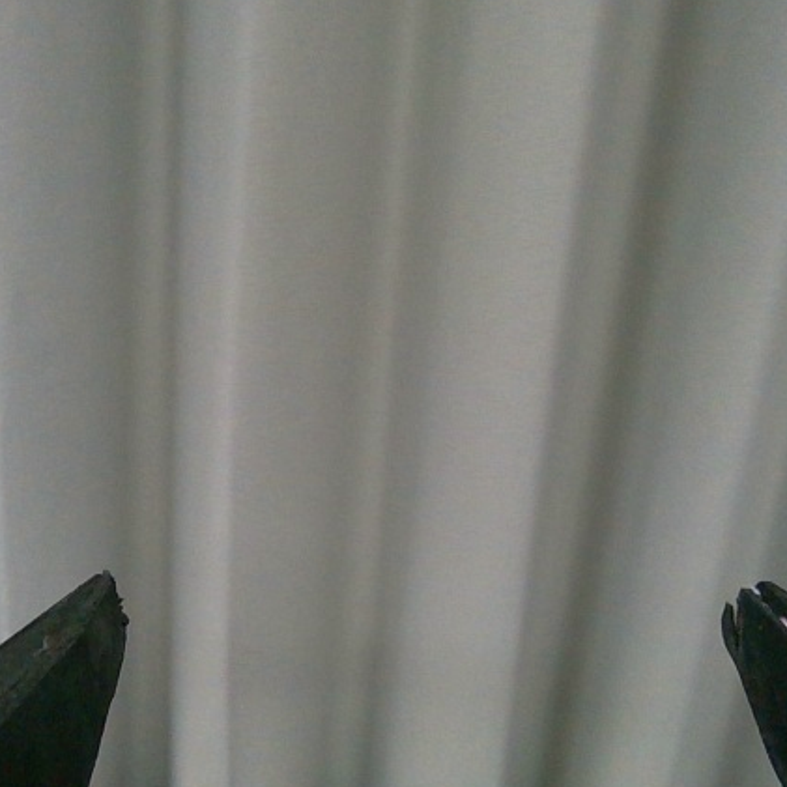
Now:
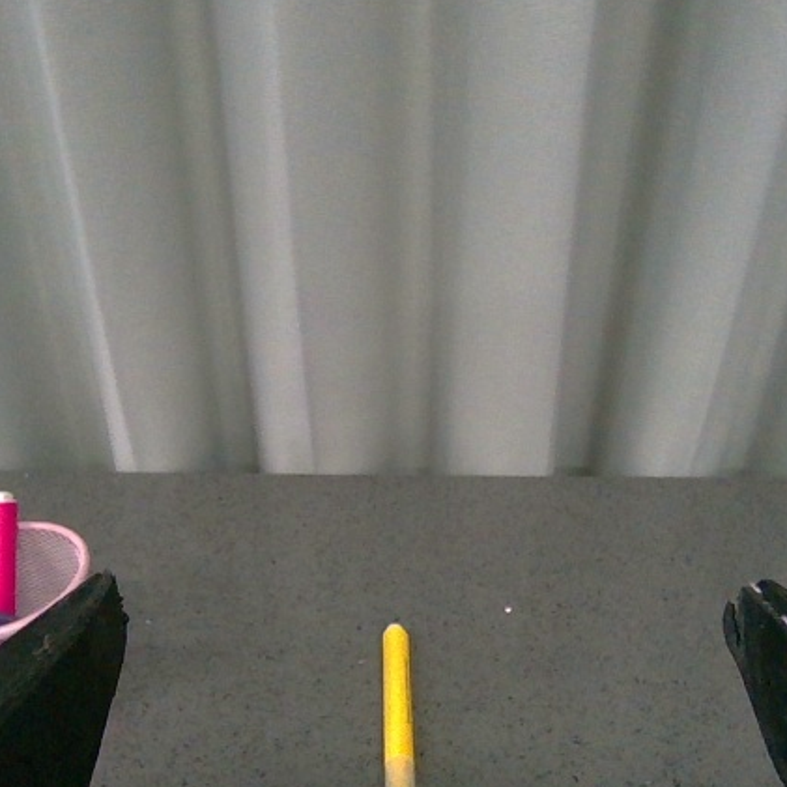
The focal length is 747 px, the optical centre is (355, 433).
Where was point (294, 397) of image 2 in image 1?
[214, 740]
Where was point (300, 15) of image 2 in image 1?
[249, 382]
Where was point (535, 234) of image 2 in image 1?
[473, 590]
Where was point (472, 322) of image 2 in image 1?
[408, 672]
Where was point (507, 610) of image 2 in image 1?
out of view
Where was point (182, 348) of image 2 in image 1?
hidden
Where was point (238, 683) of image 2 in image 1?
out of view
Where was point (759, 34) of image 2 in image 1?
[680, 427]
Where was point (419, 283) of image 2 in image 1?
[355, 626]
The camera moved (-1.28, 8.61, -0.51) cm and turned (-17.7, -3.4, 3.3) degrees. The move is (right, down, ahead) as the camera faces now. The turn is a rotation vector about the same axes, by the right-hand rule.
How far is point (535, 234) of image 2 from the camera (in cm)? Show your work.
Same point in image 1: (473, 590)
Lens distortion: small
With the camera's turn undone = (473, 590) rotated by (17.7, 3.4, -3.3) degrees = (519, 349)
Parallax in y = 349 - 234 = 115 px
Pixels from centre = 349 - 433 = -84 px
Depth = (focal length * move down - pixels from centre * move ahead) / parallax = (747 * 8.61 - (-84) * (-0.51)) / 115 = (6431.67 - 42.84) / 115 = 6388.83 / 115 = 55.6 cm
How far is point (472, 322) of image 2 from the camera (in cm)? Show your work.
Same point in image 1: (408, 672)
Lens distortion: small
With the camera's turn undone = (408, 672) rotated by (17.7, 3.4, -3.3) degrees = (456, 430)
Parallax in y = 430 - 322 = 108 px
Pixels from centre = 430 - 433 = -3 px
Depth = (focal length * move down - pixels from centre * move ahead) / parallax = (747 * 8.61 - (-3) * (-0.51)) / 108 = (6431.67 - 1.53) / 108 = 6430.14 / 108 = 59.5 cm
